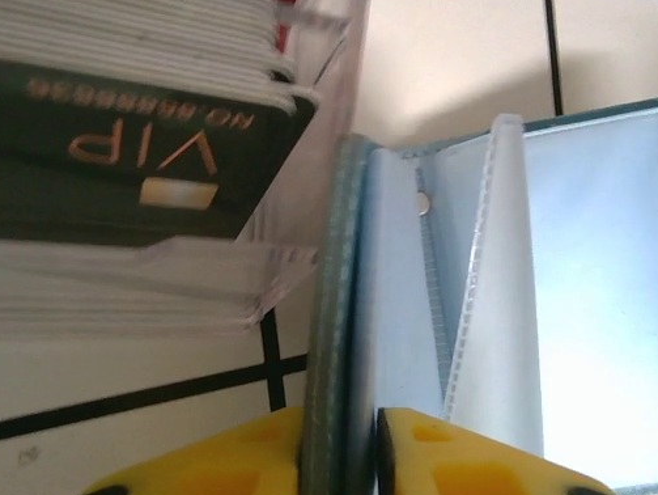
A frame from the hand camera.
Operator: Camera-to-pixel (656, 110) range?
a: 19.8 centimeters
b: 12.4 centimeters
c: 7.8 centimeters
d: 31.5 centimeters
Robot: b
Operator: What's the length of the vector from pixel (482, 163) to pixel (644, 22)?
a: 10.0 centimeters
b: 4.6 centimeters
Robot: a
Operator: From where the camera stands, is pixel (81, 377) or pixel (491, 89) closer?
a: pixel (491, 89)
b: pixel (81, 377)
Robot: b
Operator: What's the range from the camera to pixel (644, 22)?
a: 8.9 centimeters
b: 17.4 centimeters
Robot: b
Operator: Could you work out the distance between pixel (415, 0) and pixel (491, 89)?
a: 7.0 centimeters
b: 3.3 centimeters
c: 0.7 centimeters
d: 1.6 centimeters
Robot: b
